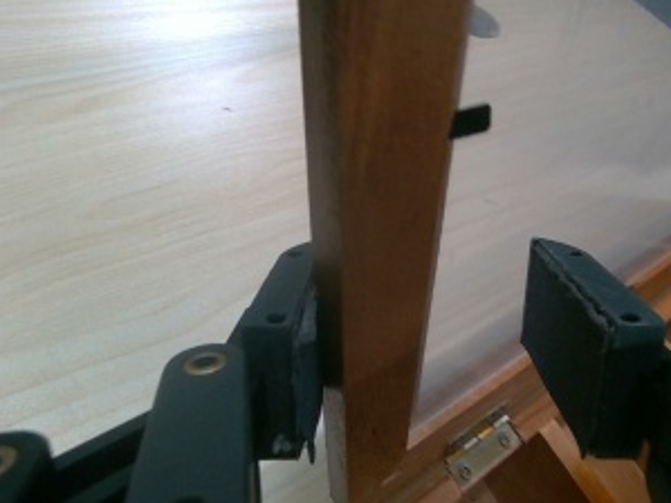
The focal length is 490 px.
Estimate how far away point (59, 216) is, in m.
0.195
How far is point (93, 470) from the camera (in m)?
0.061
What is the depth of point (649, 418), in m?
0.071
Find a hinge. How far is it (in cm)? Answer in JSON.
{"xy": [481, 443], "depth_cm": 12.4}
